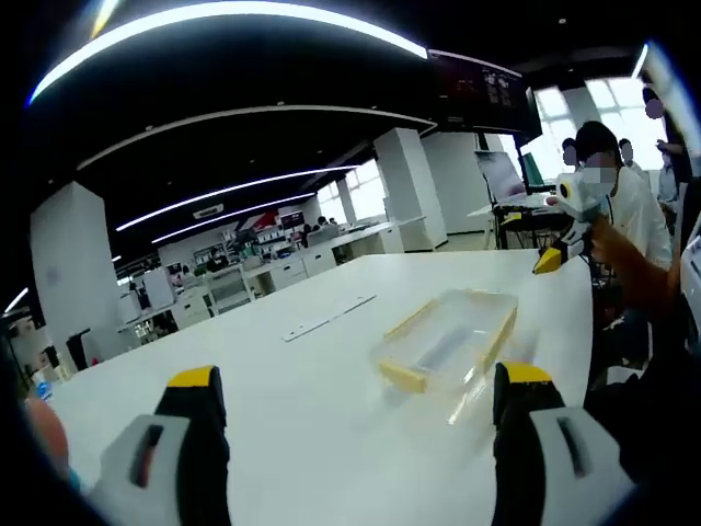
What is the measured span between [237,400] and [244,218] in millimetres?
6391

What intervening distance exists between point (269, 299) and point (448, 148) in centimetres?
504.0

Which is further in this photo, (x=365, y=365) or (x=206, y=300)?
(x=206, y=300)

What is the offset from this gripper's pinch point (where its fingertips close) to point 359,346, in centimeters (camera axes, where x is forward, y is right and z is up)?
(30.3, 1.0, -11.3)

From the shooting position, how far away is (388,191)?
4.66 m

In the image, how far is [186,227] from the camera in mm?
4995

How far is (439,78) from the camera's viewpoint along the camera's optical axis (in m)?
0.61

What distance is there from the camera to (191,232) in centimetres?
522.0

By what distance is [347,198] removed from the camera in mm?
5935

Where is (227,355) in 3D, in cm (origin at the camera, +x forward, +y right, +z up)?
(50.2, -33.7, -24.4)

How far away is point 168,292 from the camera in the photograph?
70.12 inches

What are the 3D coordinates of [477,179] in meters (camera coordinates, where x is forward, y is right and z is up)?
(4.173, 2.553, 1.753)

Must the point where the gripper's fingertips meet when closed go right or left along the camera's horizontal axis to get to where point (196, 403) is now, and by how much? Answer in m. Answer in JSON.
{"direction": "left", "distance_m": 0.058}

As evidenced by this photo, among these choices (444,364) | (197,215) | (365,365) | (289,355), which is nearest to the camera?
(444,364)

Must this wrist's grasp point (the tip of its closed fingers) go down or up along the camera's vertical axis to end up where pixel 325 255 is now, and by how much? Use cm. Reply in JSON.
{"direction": "up", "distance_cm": 12.6}

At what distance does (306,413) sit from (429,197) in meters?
4.61

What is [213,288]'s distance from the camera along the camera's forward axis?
2035mm

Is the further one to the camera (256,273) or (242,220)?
(242,220)

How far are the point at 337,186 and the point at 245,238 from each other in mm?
2792

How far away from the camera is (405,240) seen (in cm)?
470.1

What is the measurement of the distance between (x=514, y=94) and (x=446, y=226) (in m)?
4.71

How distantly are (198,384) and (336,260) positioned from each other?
13.027 ft

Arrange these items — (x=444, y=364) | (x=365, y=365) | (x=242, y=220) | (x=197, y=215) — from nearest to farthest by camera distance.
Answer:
(x=444, y=364)
(x=365, y=365)
(x=197, y=215)
(x=242, y=220)

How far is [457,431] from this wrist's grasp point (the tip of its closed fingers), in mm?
181

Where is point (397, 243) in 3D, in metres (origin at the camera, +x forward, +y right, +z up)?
(3.378, 0.607, 0.273)

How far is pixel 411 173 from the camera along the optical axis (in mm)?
4089

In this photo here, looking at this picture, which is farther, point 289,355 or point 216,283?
point 216,283
